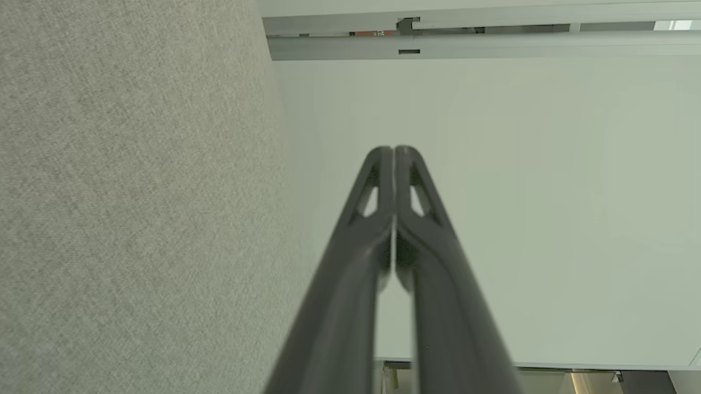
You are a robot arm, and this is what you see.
Q1. So how much further back is the point at x=690, y=293 than the point at x=146, y=56, then?
A1. 28.3 inches.

Q2. What's the z-distance of the point at x=459, y=16 from the camera?
A2. 24.5 inches.

Q3. How much distance lies between the point at x=73, y=96 and the point at x=146, y=56, point to point?
A3. 2.0 inches.

Q4. Which is closer to where the photo was taken from, the point at x=534, y=216 or the point at x=73, y=96?
A4. The point at x=73, y=96.

Q5. How much more depth does the point at x=695, y=184 have than the point at x=428, y=24?
A5. 4.8 inches.

